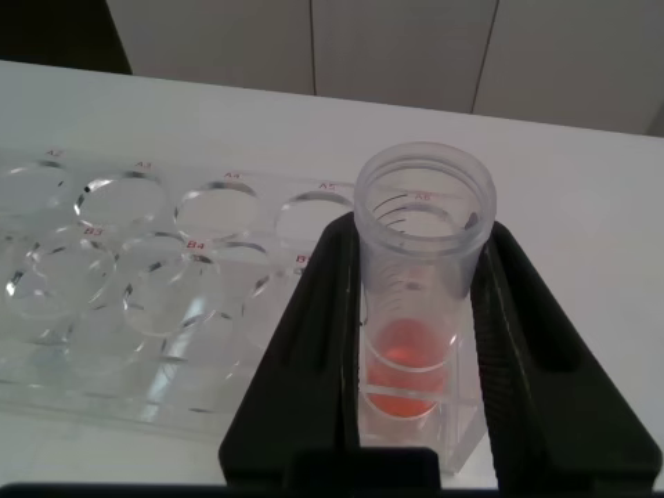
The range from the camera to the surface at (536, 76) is 34.8 in.
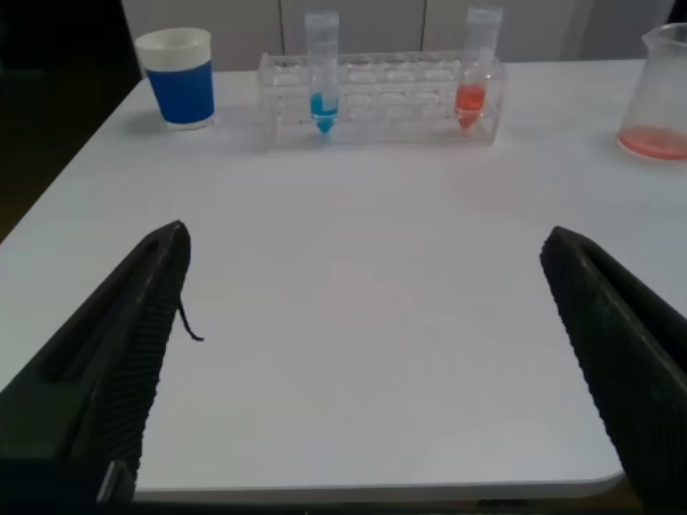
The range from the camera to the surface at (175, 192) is 16.4 in.
